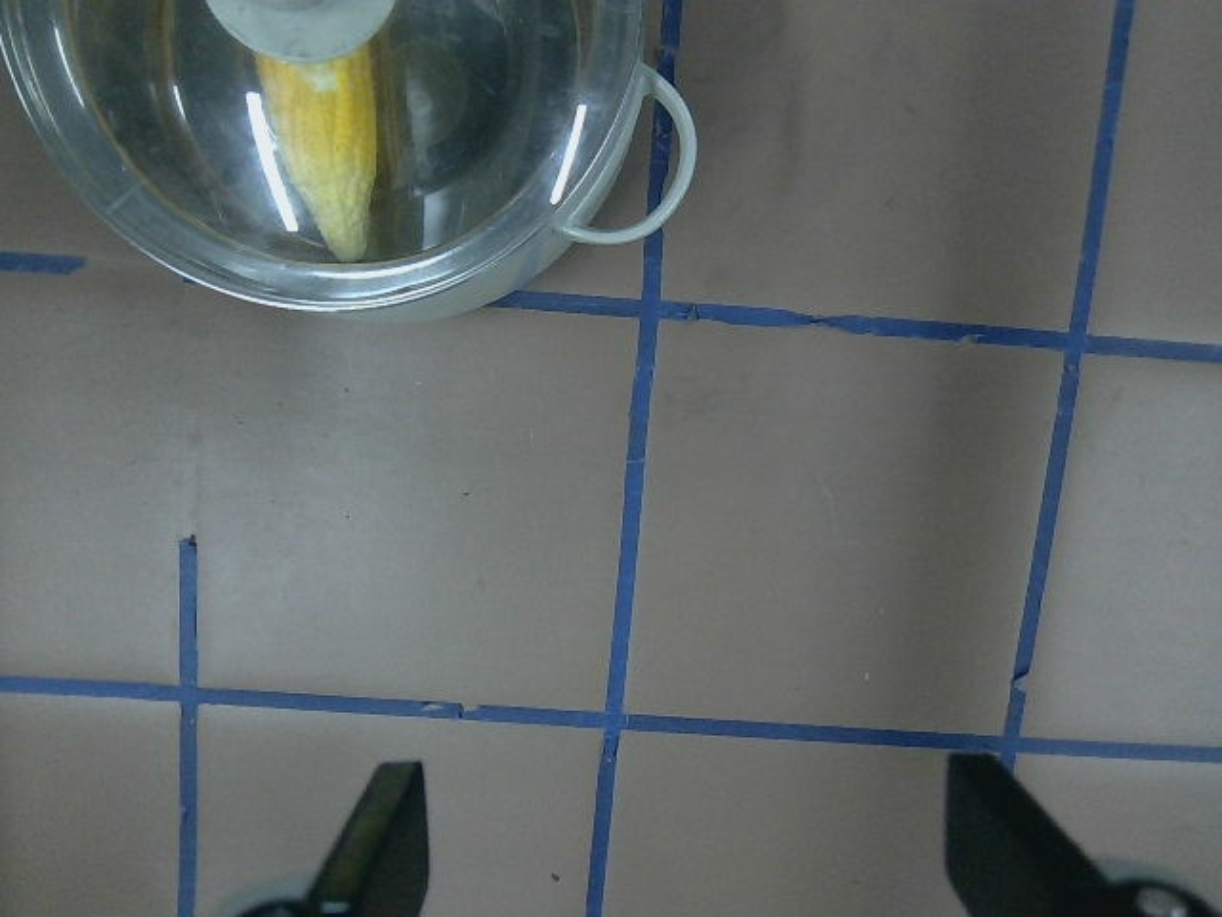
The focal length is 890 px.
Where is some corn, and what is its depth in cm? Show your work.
Location: (319, 104)
Opposite edges: (284, 159), (375, 151)
Size in pixels = sqrt((375 - 284)**2 + (159 - 151)**2) = 91 px
Actual size ~ 3.8 cm
Depth = focal length * actual size / size in pixels = 890 * 3.8 / 91 = 37.2 cm
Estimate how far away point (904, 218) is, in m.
0.473
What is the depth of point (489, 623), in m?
0.504
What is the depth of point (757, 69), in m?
0.458
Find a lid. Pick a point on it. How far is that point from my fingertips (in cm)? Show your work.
Where the fingertips would meet: pixel (680, 780), depth ~ 16.0 cm
Lid: pixel (298, 176), depth ~ 37.8 cm
Forward = object depth - fingertip depth = 37.8 - 16.0 = 21.8 cm
Right of the fingertips ~ -14.6 cm
Down from the fingertips ~ -17.9 cm
Straight-line distance = sqrt(forward**2 + right**2 + down**2) = sqrt(21.8**2 + (-14.6)**2 + (-17.9)**2) = 31.8 cm
